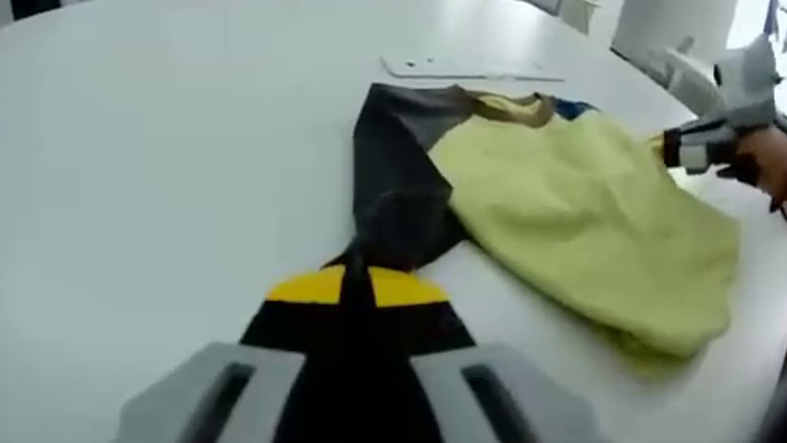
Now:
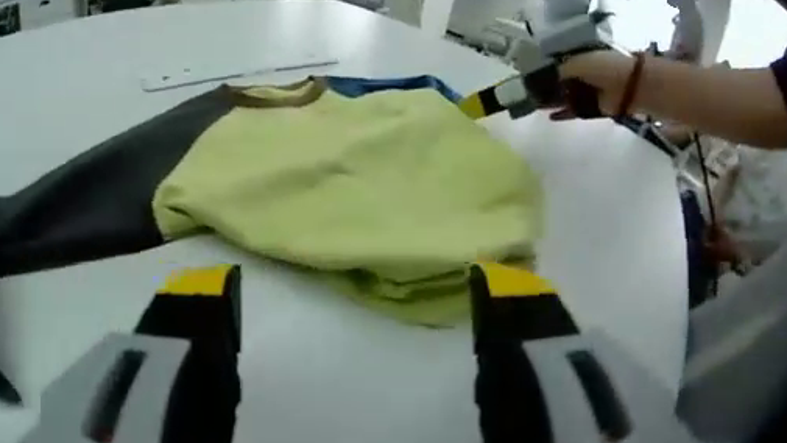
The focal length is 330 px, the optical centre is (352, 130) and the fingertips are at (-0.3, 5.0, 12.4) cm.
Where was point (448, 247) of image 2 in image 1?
[688, 321]
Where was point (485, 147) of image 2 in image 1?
[694, 212]
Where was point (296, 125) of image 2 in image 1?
[534, 147]
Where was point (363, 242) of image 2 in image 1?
[619, 299]
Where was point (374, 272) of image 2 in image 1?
[636, 336]
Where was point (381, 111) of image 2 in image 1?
[607, 150]
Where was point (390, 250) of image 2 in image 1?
[648, 317]
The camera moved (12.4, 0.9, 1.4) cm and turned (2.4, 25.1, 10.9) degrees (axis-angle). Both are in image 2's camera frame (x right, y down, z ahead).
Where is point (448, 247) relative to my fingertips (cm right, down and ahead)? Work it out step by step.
In image 1: (688, 321)
Lens distortion: too large to triangulate
Estimated depth ≈ 16.6 cm
Right of the camera ≈ 5.2 cm
Down from the camera ≈ 6.3 cm
From the fingertips = (right, down, depth) - fingertips = (5.2, 6.3, 16.6) - (-0.3, 5.0, 12.4) = (5.5, 1.3, 4.2) cm
If I closed now, would that point be between the fingertips? no
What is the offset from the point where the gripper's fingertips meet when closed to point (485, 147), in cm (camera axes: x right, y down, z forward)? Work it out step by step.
In image 1: (694, 212)
Lens distortion: too large to triangulate
Estimated depth ≈ 25.8 cm
Right of the camera ≈ 11.1 cm
Down from the camera ≈ 1.4 cm
From the fingertips = (right, down, depth) - fingertips = (11.1, 1.4, 25.8) - (-0.3, 5.0, 12.4) = (11.4, -3.6, 13.4) cm
If I closed now, would that point be between the fingertips? no
